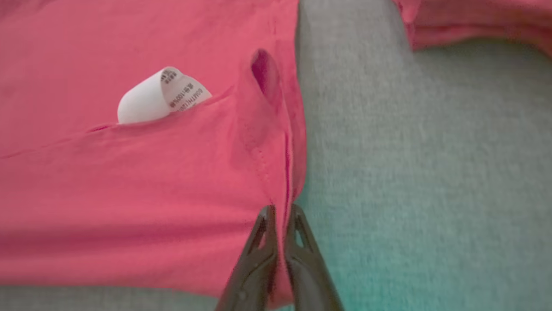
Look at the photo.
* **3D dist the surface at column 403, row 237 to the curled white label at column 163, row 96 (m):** 0.118
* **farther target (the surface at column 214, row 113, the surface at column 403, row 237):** surface at column 214, row 113
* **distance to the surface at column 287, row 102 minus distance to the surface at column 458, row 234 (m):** 0.025
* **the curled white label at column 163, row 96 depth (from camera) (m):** 0.122
